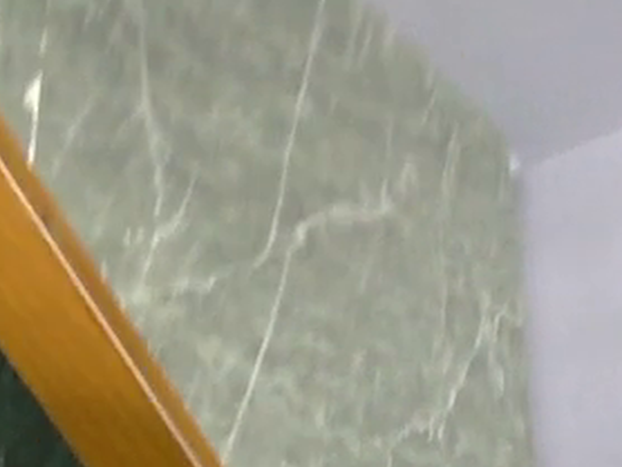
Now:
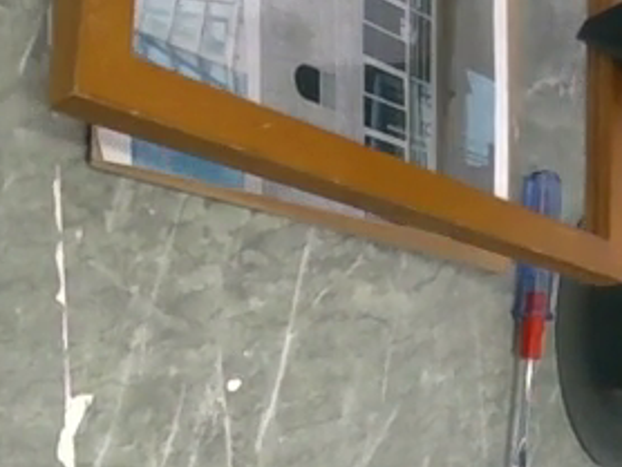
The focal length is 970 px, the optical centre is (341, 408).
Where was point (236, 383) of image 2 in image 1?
out of view
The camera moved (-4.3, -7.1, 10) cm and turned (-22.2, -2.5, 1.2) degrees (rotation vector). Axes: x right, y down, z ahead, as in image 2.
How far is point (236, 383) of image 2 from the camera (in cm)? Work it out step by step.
Same point in image 1: out of view, so can't triangulate
Depth by eye ≈ 42.0 cm
